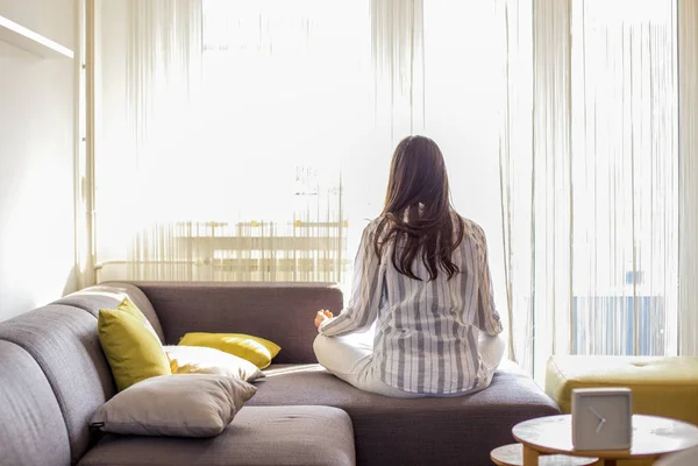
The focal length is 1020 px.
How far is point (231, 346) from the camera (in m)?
3.953
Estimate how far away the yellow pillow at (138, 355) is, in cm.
313.5
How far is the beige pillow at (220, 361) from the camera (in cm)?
356.8
